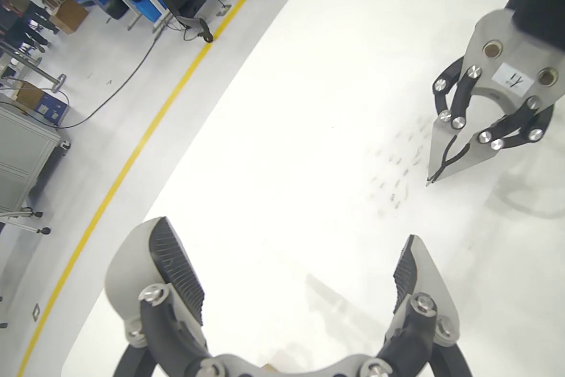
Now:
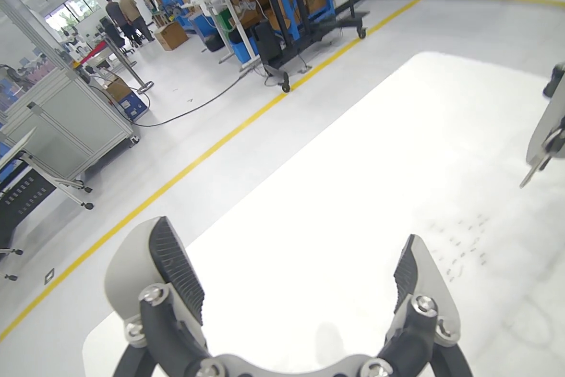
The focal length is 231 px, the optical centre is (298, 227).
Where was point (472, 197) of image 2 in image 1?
[408, 108]
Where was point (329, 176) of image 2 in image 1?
[250, 127]
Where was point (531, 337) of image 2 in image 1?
[493, 251]
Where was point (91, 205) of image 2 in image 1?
[48, 229]
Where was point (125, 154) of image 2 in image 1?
[61, 164]
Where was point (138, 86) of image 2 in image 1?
[50, 85]
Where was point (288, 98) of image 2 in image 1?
[214, 48]
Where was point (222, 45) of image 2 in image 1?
[126, 8]
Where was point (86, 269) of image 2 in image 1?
[68, 294]
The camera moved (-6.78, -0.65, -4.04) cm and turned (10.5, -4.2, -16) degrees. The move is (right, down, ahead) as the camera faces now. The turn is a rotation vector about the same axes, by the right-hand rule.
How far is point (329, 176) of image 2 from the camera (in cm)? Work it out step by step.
In image 1: (250, 127)
Lens distortion: small
With the camera's turn undone = (250, 127) rotated by (-10.5, 4.2, 16) degrees = (291, 168)
Disparity in x = 291 - 329 = -38 px
Pixels from centre = 291 - 298 = -7 px
Depth = (focal length * move right - pixels from centre * move ahead) / disparity = (231 * (-6.78) - (-7) * (-4.04)) / (-38) = (-1566.18 - 28.28) / (-38) = -1594.46 / (-38) = 42.0 cm
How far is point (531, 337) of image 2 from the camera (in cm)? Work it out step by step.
In image 1: (493, 251)
Lens distortion: too large to triangulate
Depth by eye ~ 23.0 cm
